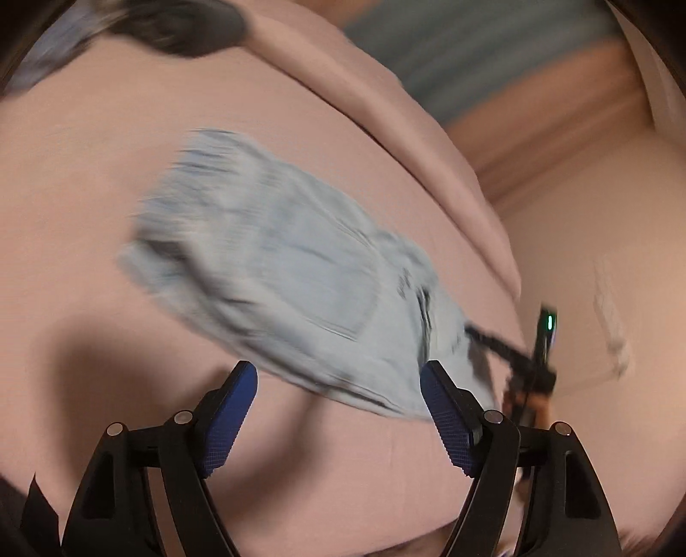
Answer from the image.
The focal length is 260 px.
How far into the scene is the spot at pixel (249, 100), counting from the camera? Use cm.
Around 25.5 centimetres.

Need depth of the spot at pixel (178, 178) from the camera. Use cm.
Roughly 15.0 centimetres from the viewpoint.

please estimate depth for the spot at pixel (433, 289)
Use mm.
The spot at pixel (433, 289) sits about 343 millimetres away.

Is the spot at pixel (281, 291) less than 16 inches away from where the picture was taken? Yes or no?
Yes

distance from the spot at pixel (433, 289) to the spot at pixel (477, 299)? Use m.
Best guess: 0.235 metres.

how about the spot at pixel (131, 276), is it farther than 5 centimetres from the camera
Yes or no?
Yes

